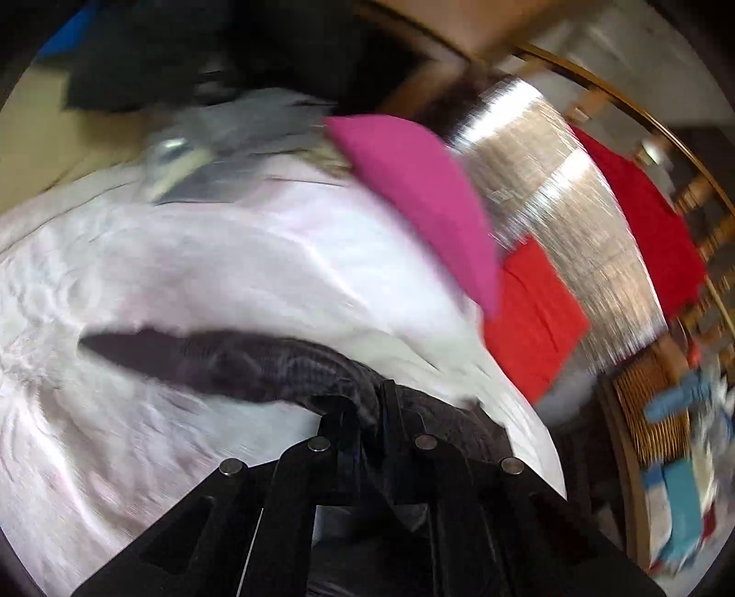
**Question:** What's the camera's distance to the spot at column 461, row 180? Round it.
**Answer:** 40 cm

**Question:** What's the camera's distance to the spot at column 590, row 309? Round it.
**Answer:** 74 cm

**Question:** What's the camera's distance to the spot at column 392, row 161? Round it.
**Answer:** 35 cm

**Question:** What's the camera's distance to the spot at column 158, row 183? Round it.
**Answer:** 23 cm

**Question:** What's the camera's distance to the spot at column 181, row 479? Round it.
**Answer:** 13 cm

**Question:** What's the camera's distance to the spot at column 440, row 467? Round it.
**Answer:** 6 cm

